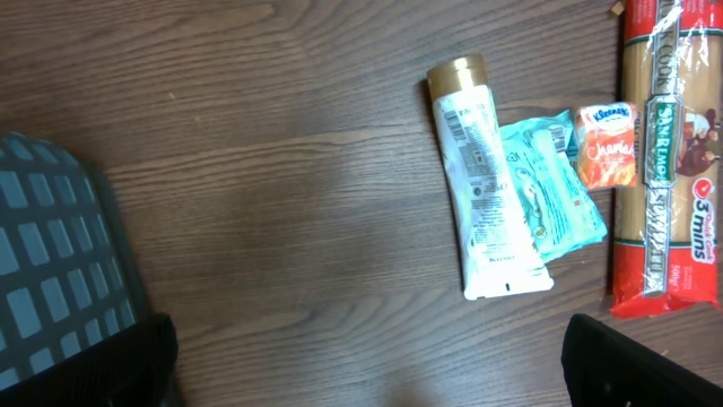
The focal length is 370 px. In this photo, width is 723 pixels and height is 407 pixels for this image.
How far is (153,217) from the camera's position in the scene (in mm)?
340

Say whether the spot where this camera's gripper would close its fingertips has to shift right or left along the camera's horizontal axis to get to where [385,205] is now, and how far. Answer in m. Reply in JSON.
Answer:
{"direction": "right", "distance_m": 0.022}

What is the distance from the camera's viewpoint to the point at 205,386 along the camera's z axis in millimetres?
355

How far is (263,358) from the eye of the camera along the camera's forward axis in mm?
354

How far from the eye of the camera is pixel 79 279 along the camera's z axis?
0.811 ft

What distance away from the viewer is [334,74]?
1.095 feet

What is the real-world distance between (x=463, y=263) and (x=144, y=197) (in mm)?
301

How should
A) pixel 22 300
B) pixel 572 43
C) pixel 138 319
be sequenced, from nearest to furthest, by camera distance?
pixel 22 300, pixel 138 319, pixel 572 43

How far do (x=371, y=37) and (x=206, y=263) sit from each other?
0.850 ft

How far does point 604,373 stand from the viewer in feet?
0.237

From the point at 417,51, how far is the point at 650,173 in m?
0.232

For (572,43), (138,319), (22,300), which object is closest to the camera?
(22,300)

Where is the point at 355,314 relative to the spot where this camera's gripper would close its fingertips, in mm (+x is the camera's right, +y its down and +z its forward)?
(-6, 72, 257)

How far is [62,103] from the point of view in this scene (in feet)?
1.080

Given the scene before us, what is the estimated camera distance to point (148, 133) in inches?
13.13

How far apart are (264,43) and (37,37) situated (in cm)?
20.1

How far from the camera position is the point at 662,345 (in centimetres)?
36.2

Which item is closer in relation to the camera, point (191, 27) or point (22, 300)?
point (22, 300)

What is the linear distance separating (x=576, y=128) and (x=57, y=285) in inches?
15.95

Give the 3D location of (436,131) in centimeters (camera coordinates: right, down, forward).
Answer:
(6.8, -6.7, 34.0)

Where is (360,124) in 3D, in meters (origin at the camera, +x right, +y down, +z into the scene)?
(-0.002, -0.073, 0.338)

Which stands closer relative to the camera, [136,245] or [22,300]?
[22,300]

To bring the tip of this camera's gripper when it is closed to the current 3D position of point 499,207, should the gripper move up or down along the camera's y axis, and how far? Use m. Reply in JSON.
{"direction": "up", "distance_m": 0.031}

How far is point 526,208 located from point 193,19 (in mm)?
341

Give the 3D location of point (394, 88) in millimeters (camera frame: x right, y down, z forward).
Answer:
(29, -106, 336)

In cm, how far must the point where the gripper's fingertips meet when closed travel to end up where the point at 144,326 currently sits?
5.1
